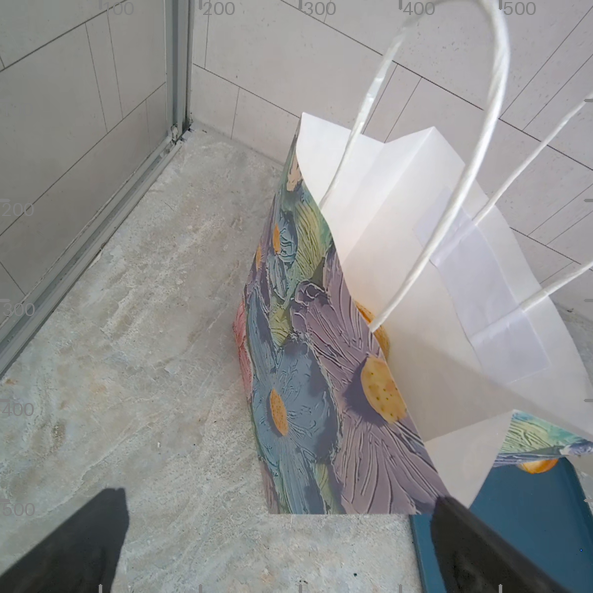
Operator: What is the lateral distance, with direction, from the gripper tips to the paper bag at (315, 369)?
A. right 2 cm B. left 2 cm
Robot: A
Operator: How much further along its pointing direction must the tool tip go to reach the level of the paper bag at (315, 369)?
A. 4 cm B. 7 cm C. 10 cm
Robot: C
